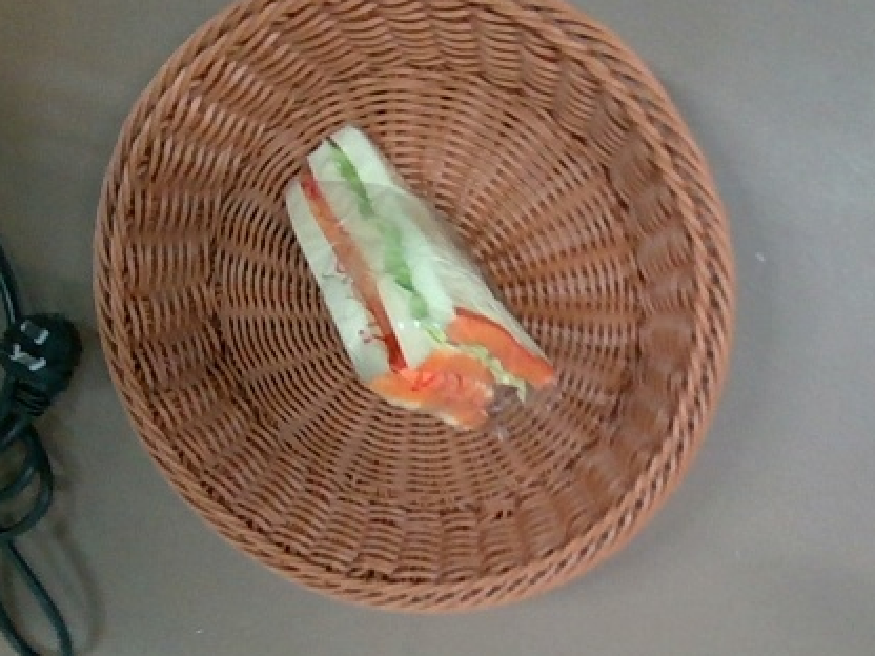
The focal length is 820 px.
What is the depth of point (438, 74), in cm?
37.3
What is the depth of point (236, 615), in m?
0.48
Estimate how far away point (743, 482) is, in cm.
42.3
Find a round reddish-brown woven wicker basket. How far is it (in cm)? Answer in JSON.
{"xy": [310, 480], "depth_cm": 43.8}
